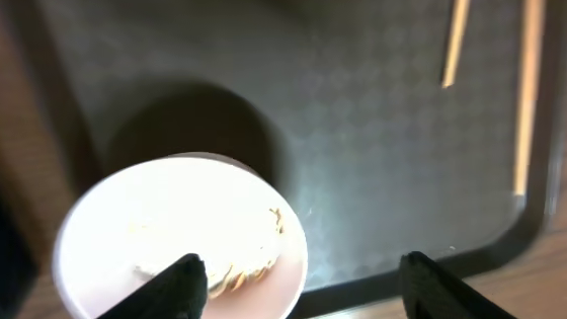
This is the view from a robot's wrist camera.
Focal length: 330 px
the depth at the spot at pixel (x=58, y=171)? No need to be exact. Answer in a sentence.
The spot at pixel (x=58, y=171) lies at roughly 19 centimeters from the camera.
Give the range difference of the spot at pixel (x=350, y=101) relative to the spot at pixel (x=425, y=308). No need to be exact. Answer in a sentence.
Subtracting the depth of the spot at pixel (x=425, y=308) from that of the spot at pixel (x=350, y=101) gives 12 centimeters.
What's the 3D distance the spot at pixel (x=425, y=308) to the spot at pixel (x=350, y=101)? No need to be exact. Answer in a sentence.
The spot at pixel (x=425, y=308) and the spot at pixel (x=350, y=101) are 14 centimeters apart.
